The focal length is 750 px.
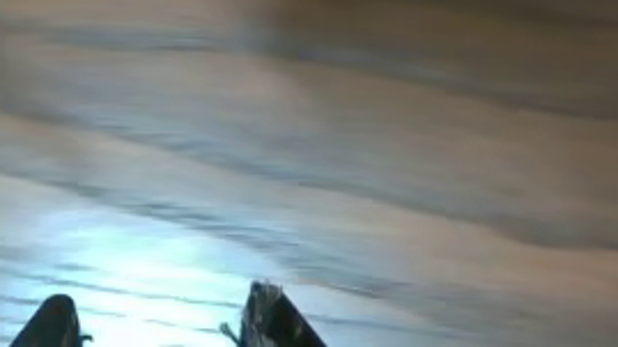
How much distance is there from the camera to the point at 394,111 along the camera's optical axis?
15.3 centimetres

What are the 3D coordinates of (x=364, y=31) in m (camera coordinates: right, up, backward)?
(0.010, 0.028, -0.150)

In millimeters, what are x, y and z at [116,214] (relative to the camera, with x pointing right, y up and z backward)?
(-42, -9, -160)

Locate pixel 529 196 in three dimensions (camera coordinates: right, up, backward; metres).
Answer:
(0.041, -0.004, -0.157)

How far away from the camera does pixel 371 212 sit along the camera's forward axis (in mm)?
159

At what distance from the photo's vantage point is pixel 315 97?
153mm

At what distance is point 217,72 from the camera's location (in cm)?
15.2

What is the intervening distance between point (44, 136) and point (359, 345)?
80 millimetres

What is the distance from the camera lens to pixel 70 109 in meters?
0.154

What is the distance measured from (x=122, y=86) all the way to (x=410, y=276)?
7.1cm

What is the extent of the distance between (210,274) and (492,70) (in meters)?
0.070

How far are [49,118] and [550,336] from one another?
11.1 cm

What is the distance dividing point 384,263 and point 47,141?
0.248 feet

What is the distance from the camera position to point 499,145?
155 mm

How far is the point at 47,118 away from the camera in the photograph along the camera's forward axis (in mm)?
155

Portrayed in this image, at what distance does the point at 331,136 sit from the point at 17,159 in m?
0.068

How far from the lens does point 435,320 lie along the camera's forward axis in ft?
0.538

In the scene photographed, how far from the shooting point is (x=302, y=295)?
0.163 metres
